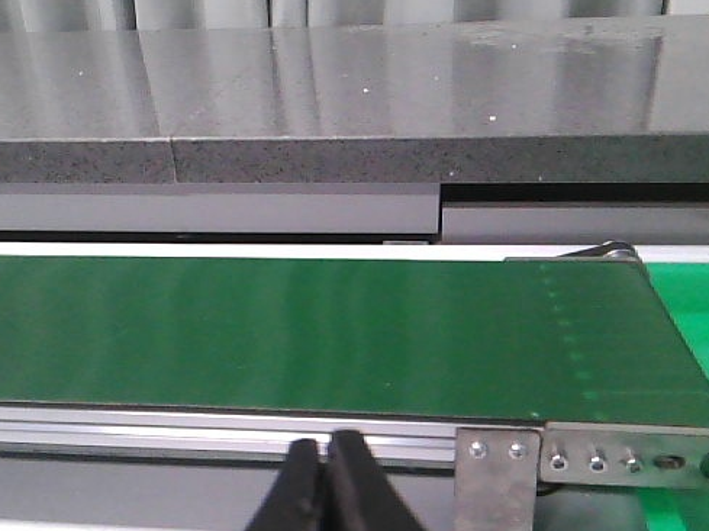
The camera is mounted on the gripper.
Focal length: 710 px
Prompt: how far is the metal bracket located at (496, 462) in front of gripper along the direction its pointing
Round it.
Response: 14 centimetres.

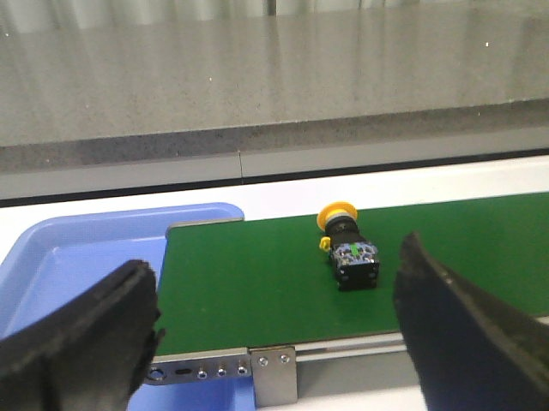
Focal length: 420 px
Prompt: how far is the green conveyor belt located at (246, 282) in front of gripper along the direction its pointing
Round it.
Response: 21 centimetres.

